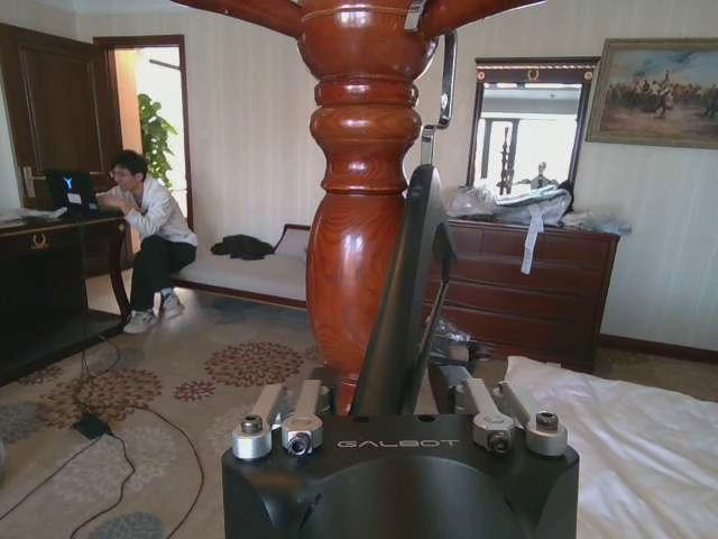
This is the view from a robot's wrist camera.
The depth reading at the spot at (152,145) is 4.24 m.
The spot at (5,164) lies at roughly 3.45 m from the camera.
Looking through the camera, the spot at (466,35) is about 2.98 m away.
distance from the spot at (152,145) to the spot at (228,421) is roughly 3.21 m
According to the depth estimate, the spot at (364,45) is 0.26 m from the camera.
